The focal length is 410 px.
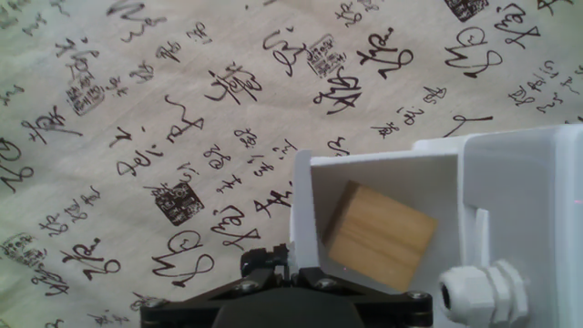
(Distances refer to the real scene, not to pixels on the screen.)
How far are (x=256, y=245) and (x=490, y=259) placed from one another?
7.48 inches

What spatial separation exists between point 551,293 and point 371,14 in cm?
26.0

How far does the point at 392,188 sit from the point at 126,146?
221 millimetres

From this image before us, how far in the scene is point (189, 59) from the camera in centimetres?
35.0

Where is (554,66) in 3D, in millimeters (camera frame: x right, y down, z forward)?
(227, -83, 362)

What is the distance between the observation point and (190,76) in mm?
350

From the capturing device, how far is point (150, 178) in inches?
13.74

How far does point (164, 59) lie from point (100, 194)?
0.411 feet

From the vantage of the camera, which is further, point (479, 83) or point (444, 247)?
point (479, 83)

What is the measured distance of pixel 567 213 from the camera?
0.173m

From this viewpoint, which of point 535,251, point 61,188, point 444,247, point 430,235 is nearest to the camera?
point 535,251

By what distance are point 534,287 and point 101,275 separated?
31.6cm

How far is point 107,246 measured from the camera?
347 mm

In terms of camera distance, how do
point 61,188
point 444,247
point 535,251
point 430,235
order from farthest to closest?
point 61,188 → point 444,247 → point 430,235 → point 535,251

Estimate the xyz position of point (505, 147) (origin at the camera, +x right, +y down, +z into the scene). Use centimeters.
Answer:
(11.0, -0.7, 21.7)

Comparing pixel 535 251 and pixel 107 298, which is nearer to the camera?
pixel 535 251

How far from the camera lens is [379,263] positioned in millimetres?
292

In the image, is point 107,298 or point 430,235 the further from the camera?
point 107,298

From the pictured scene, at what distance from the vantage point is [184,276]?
35.2 cm

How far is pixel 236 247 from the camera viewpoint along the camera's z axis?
353 mm

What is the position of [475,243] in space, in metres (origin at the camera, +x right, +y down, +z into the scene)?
(0.107, 0.049, 0.246)

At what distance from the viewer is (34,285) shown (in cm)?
34.2

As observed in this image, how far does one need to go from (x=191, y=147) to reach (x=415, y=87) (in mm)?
200
